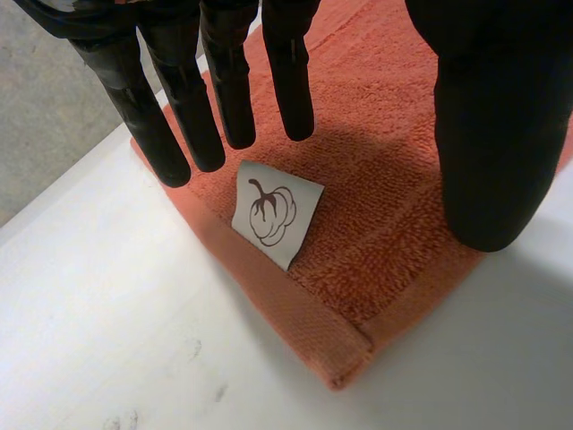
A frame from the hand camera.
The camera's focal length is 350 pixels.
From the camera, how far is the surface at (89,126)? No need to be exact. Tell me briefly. 58 cm or so.
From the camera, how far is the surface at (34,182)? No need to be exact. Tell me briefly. 58 cm or so.
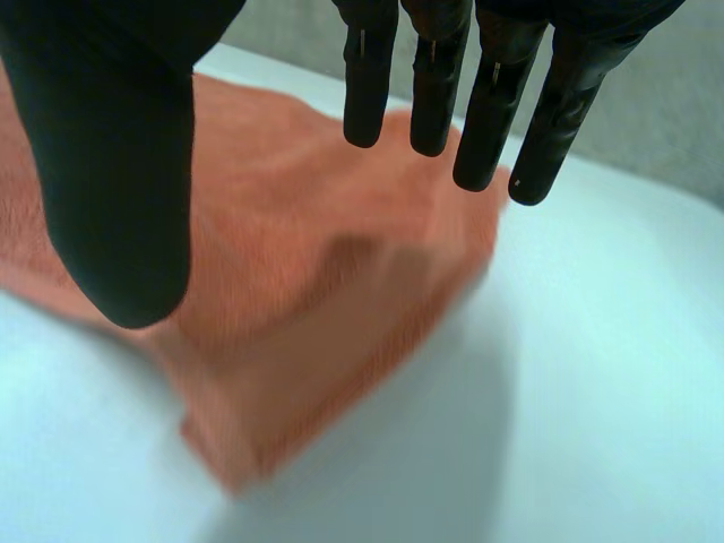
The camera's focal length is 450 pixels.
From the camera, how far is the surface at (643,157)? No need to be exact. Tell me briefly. 58 cm or so.
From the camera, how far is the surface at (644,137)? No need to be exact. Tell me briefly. 57 cm or so.
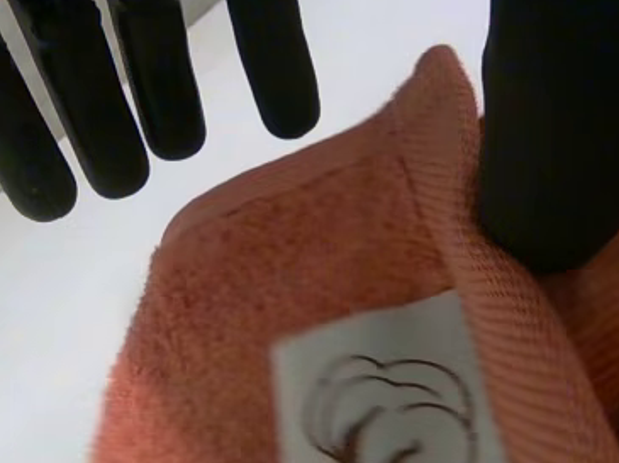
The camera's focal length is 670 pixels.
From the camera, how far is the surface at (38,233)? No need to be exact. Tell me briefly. 41 cm or so.
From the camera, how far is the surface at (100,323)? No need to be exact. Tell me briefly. 27 cm or so.
